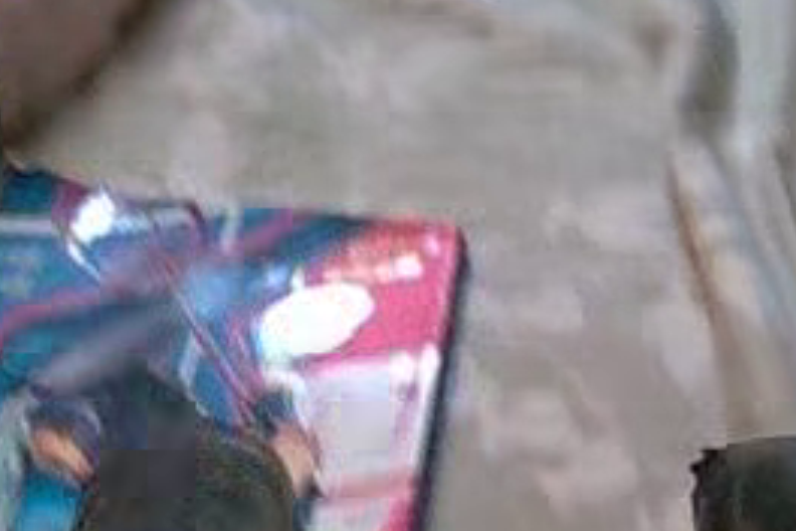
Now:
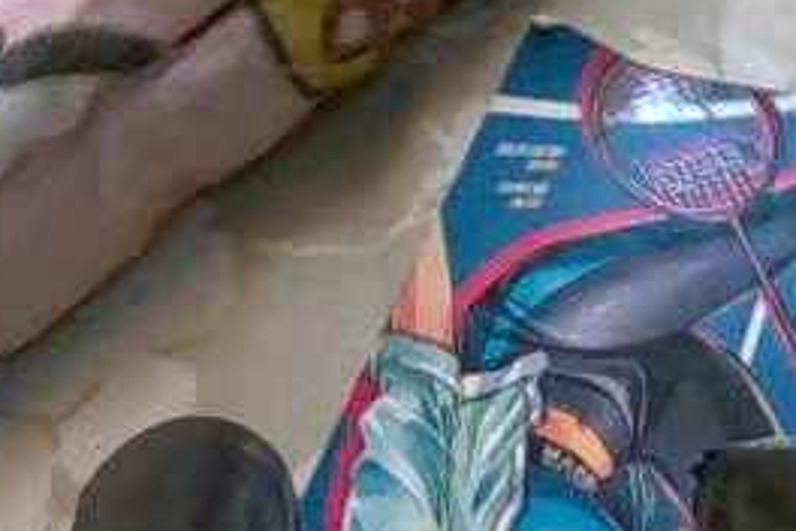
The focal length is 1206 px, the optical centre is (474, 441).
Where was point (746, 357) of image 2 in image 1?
[185, 378]
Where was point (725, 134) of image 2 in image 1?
[165, 234]
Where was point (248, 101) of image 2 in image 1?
out of view
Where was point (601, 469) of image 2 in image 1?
[78, 465]
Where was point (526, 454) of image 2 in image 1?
[18, 462]
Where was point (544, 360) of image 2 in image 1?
[30, 397]
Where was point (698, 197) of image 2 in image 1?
[146, 276]
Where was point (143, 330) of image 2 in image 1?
out of view
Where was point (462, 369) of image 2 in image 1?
out of view
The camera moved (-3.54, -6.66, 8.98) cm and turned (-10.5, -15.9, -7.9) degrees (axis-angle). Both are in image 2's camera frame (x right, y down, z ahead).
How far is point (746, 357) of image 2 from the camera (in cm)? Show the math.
Match in image 1: (185, 378)
Lens distortion: small
Without the rotation = (185, 378) rotated by (10.5, 15.9, 7.9) degrees = (548, 139)
Shift in y = 139 − 357 = -218 px
Pixels from centre = 139 − 441 = -302 px
Depth = (focal length × move down − pixels from centre × move ahead) / shift = (1206 × (-6.66) − (-302) × 8.98) / (-218) = (-8031.96 − (-2711.96)) / (-218) = -5320 / (-218) = 24.4 cm
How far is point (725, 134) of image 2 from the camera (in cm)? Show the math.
Match in image 1: (165, 234)
Lens distortion: small
Without the rotation = (165, 234) rotated by (10.5, 15.9, 7.9) degrees = (547, -14)
Shift in x = 547 − 725 = -178 px
Pixels from centre = 547 − 474 = 73 px
Depth = (focal length × move right − pixels from centre × move ahead) / shift = (1206 × (-3.54) − 73 × 8.98) / (-178) = (-4269.24 − 655.54) / (-178) = -4924.78 / (-178) = 27.7 cm
